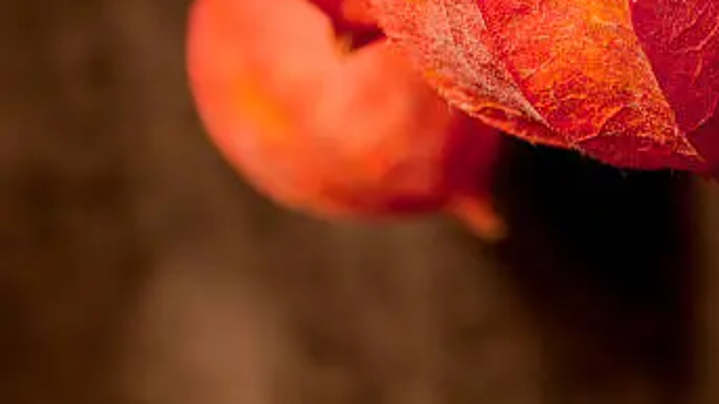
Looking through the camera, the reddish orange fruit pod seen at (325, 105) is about 23.1 centimetres away.
